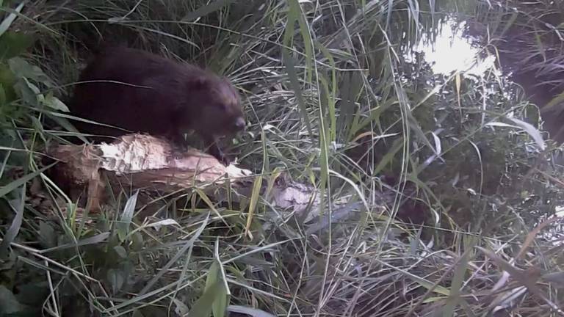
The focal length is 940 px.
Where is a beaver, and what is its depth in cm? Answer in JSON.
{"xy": [154, 99], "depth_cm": 366.0}
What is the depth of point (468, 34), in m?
3.765
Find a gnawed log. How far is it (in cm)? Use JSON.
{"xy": [182, 176], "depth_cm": 324.1}
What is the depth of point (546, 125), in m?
3.542
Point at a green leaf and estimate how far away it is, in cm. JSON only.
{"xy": [127, 216], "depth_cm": 284.9}
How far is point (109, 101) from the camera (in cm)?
358.1
